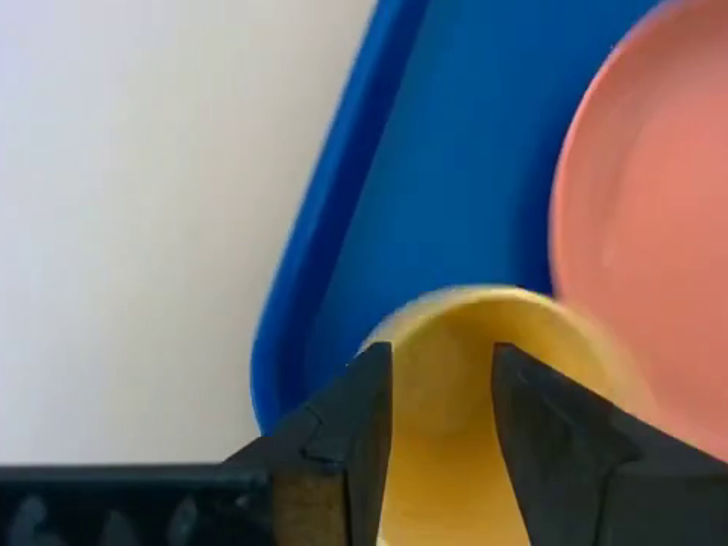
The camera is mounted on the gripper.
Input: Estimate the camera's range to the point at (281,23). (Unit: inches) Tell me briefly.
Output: The range from the camera to the point at (281,23) is 9.9 in.
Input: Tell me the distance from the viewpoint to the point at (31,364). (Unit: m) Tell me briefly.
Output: The camera is separated from the point at (31,364) by 0.242 m.
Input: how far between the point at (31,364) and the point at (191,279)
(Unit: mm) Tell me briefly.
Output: A string stretched from the point at (31,364) to the point at (191,279) would measure 85 mm.
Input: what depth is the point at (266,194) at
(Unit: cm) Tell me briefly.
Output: From the lens, the point at (266,194) is about 24.5 cm away.
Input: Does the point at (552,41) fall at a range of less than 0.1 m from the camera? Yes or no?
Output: no
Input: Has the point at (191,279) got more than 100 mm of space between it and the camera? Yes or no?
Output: yes
